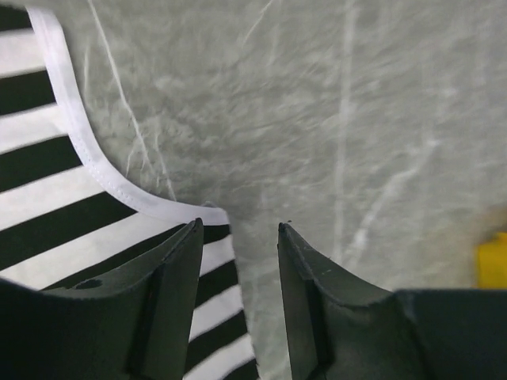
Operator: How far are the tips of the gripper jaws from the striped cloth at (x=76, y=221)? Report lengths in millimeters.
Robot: 102 millimeters
